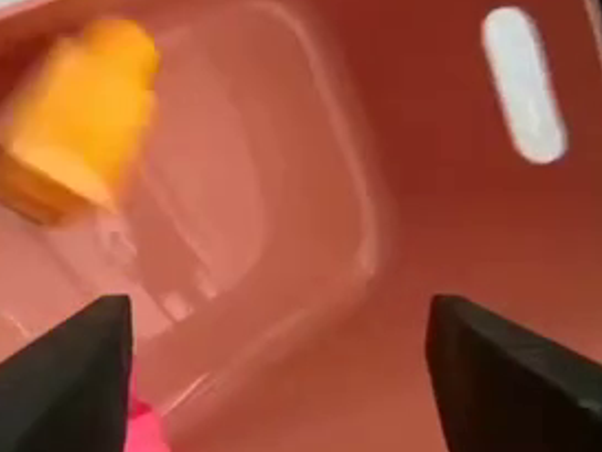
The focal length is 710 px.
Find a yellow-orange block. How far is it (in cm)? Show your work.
Location: (71, 117)
Edge pixels: (22, 215), (138, 25)
Apparent span = sqrt((138 - 22)^2 + (215 - 25)^2) = 223 px
True span ≈ 7.9 cm
Distance from the camera = focal length * true span / apparent span = 710 * 7.9 / 223 = 25.2 cm
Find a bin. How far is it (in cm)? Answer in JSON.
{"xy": [446, 228], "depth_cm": 32.2}
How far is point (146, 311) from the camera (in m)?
0.29
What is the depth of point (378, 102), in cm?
32.5
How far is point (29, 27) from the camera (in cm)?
21.2
